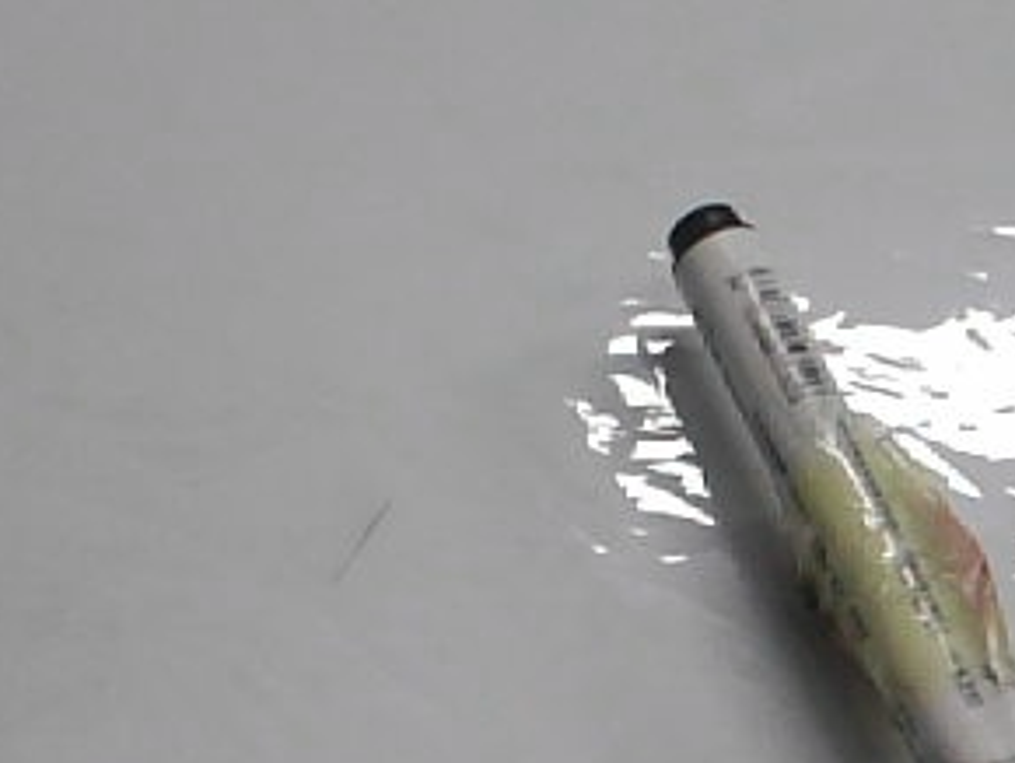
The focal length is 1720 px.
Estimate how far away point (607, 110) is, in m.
0.326
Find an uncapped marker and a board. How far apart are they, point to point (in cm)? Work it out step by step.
Uncapped marker: pixel (866, 554), depth ≈ 26.5 cm
Board: pixel (54, 733), depth ≈ 27.7 cm
Gap in the image plane ≈ 13.1 cm
Depth gap = 27.7 - 26.5 = 1.2 cm
Distance = sqrt(gap in the image plane^2 + depth gap^2) = sqrt(13.1^2 + 1.2^2) = 13.2 cm
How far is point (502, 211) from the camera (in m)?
0.317
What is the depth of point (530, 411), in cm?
30.2
